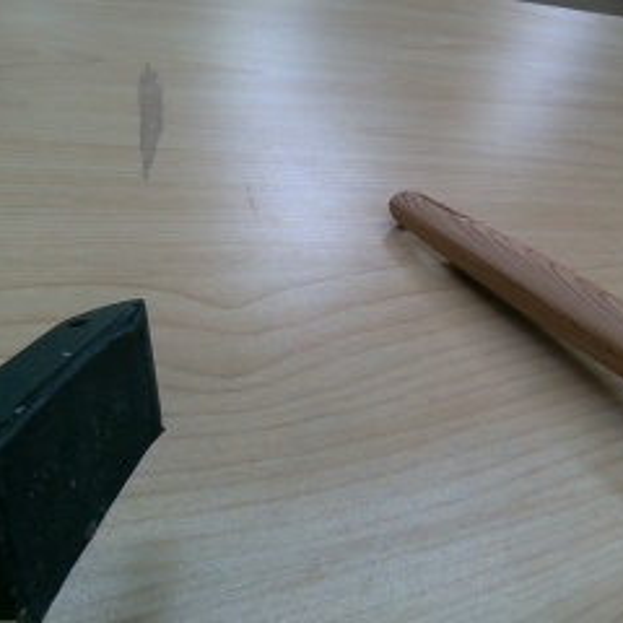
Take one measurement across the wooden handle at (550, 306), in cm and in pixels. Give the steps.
True span ≈ 1.9 cm
Opposite edges: (539, 326), (572, 271)
Apparent span = √((572 − 539)² + (326 − 271)²) = 64 px
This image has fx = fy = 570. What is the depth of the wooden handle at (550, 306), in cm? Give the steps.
Distance = focal length × true span / apparent span = 570 × 1.9 / 64 = 16.9 cm
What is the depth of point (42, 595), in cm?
6.1
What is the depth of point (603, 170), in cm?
27.9
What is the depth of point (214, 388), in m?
0.14
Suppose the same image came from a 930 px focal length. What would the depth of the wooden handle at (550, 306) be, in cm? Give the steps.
Distance = focal length × true span / apparent span = 930 × 1.9 / 64 = 27.6 cm
